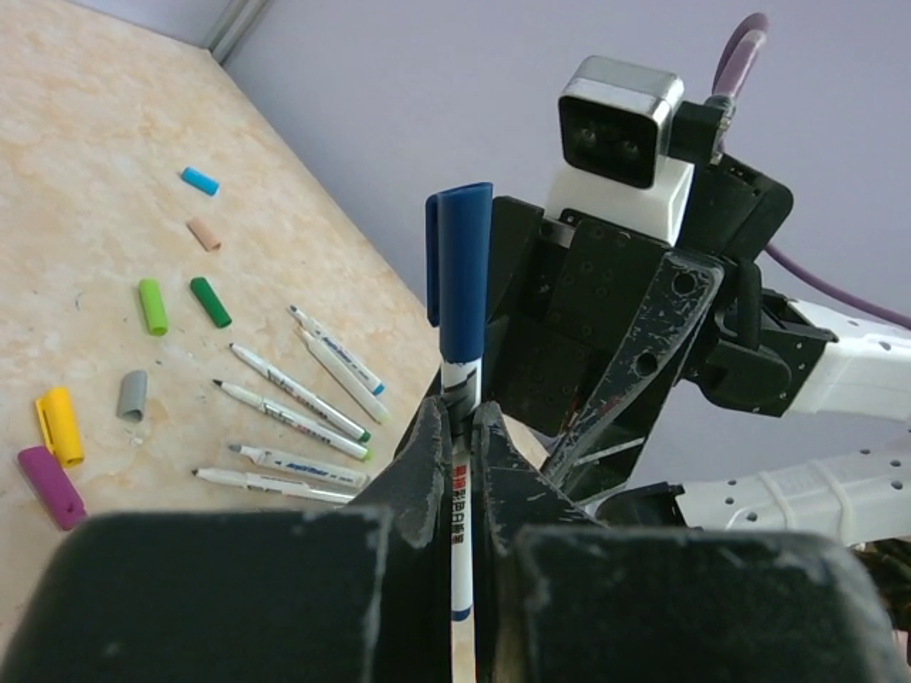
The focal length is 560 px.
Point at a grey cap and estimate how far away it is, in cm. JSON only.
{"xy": [131, 404], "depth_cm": 30.9}
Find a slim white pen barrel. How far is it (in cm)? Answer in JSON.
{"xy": [318, 347], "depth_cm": 48.1}
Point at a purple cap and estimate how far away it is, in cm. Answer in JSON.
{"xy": [43, 468], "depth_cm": 25.4}
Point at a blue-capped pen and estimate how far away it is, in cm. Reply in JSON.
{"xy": [460, 212], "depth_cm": 11.6}
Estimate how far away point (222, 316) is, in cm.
41.3
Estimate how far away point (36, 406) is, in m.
0.28
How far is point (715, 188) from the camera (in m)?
0.27
